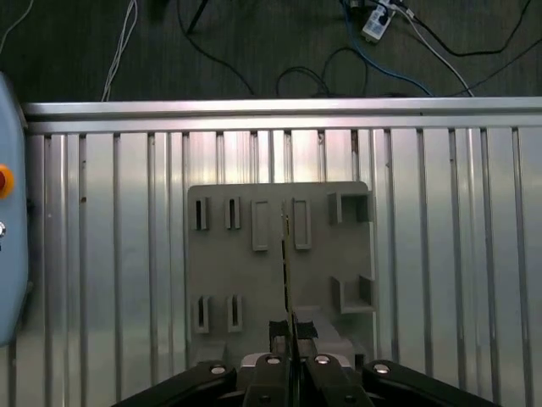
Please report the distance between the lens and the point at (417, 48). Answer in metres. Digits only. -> 1.274
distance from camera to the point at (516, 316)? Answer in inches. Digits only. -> 15.5
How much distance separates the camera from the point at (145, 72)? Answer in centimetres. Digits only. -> 123.2
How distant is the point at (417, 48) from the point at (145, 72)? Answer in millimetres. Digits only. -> 1035
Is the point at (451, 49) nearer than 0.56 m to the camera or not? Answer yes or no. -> no
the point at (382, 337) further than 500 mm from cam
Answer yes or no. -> no
